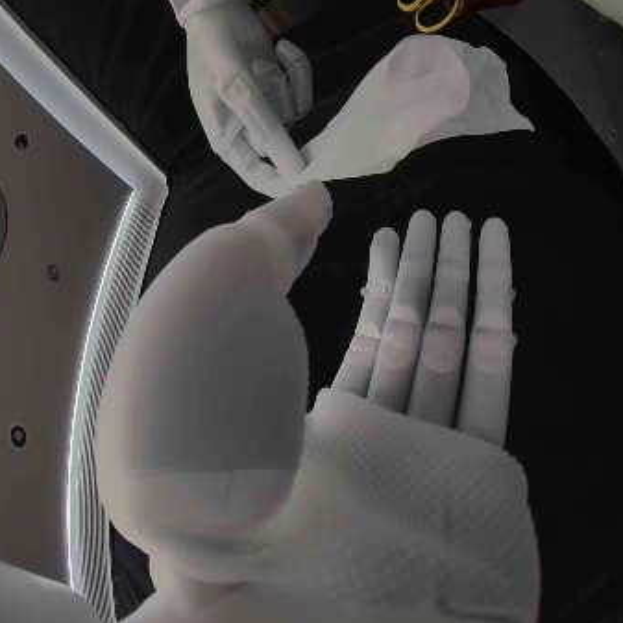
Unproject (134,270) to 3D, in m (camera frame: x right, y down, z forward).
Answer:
(-0.970, -0.159, 1.170)

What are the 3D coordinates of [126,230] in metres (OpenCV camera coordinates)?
(-1.017, -0.336, 1.133)

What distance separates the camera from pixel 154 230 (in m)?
1.28

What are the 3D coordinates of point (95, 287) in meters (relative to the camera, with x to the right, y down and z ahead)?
(-1.079, -0.069, 0.985)

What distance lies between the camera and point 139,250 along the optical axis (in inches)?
47.23

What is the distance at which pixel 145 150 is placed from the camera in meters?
1.21

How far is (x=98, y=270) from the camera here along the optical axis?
100.3 centimetres

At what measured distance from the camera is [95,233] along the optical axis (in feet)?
3.21

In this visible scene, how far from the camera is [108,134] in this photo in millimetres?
983

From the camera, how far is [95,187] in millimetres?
961

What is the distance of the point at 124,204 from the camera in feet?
3.68

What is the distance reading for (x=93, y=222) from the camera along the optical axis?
3.179 feet
